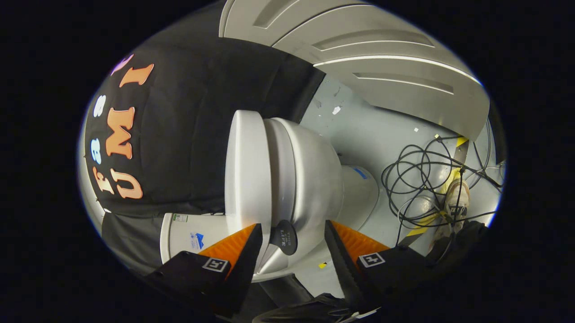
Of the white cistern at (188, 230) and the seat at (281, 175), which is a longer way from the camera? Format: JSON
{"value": "white cistern"}
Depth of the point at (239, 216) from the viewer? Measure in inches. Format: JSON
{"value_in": 5.5}
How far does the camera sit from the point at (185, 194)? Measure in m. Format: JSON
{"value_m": 1.045}
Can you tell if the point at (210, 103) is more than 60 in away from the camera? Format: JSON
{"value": false}
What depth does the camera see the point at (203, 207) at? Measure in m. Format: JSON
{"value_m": 1.178}
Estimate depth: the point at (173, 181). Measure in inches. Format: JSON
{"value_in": 35.9}
